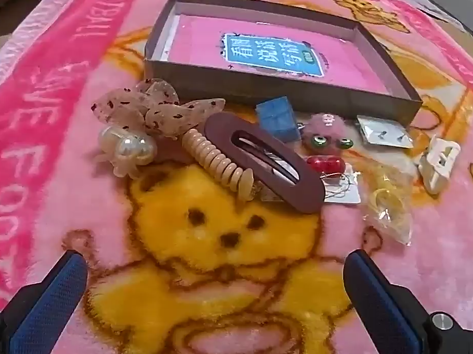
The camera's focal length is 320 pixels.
### Quick check: how far is the long brown oval clip at (245, 144) from the small blue box at (274, 114) (inches)?
~1.7 inches.

### What is the length of the long brown oval clip at its widest or tallest, whichever is longer (inches)?
~4.3 inches.

